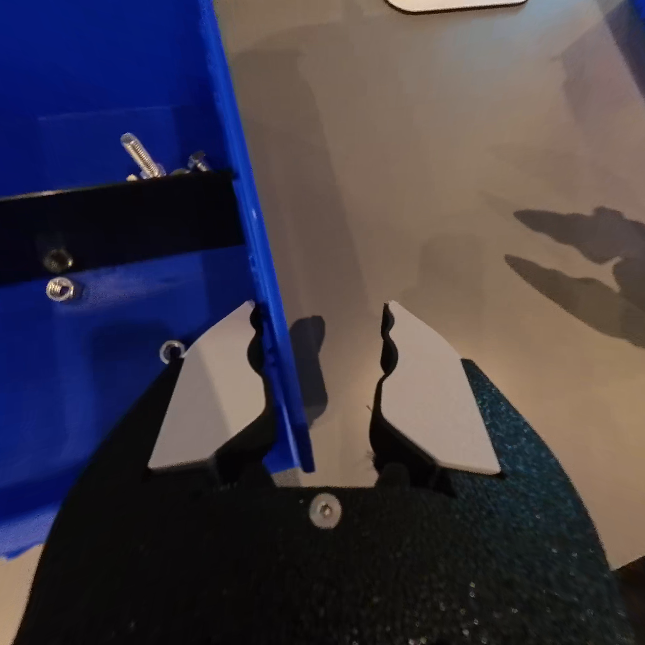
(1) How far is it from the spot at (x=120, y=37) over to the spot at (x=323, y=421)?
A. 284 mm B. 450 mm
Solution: A. 284 mm
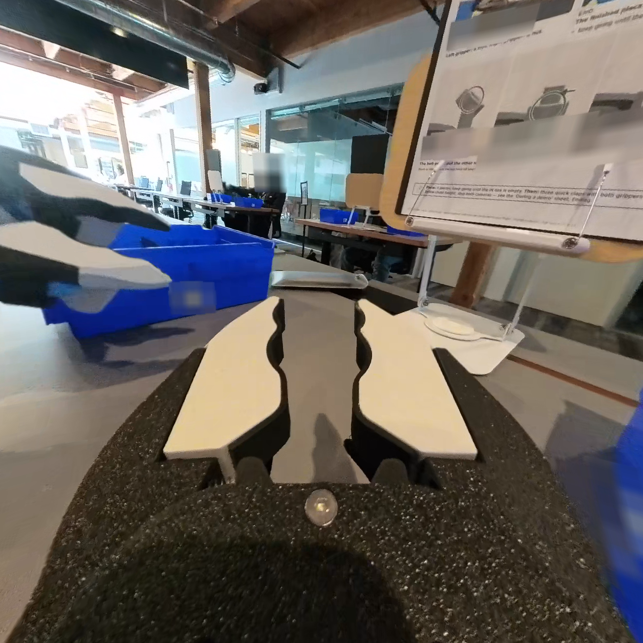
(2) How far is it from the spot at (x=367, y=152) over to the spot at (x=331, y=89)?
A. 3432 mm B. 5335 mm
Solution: A. 3432 mm
